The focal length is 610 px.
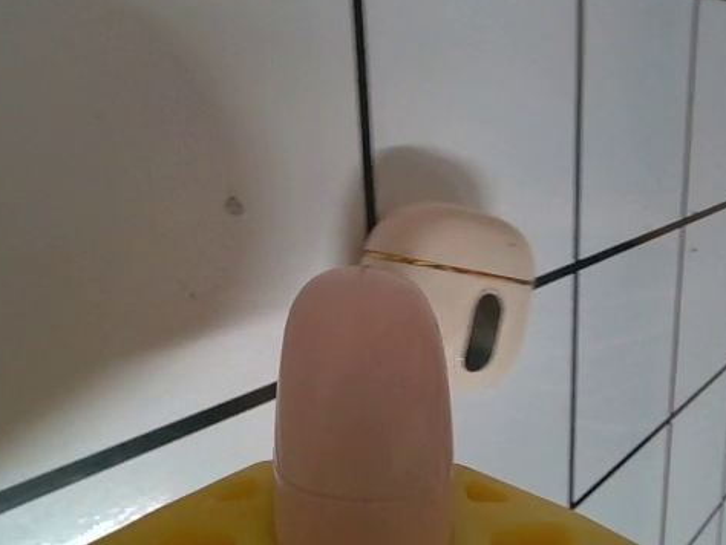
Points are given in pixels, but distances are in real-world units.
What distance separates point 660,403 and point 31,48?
0.985 feet

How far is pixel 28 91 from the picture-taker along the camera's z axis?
9.1cm

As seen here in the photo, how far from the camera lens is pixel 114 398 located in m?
0.107

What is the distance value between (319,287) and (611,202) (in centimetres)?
18.7

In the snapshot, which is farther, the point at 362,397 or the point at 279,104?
the point at 279,104

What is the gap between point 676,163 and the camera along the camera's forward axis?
0.886ft

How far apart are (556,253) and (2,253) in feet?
0.555

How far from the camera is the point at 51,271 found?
97 mm

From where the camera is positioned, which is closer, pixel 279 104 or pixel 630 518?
pixel 279 104

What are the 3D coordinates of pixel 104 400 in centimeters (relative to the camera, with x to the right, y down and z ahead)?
(-4.6, 2.3, 10.6)

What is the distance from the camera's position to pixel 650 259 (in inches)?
10.41

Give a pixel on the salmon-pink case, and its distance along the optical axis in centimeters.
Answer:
(360, 398), 6.6 centimeters

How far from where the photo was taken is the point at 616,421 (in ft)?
0.863

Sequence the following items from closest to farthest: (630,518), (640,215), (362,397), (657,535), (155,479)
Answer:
1. (362,397)
2. (155,479)
3. (640,215)
4. (630,518)
5. (657,535)

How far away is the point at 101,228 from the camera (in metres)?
0.102

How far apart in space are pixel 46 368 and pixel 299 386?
0.179ft

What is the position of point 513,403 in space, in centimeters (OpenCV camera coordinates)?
(5.0, 4.4, 20.3)

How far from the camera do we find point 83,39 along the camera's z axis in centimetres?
9.6
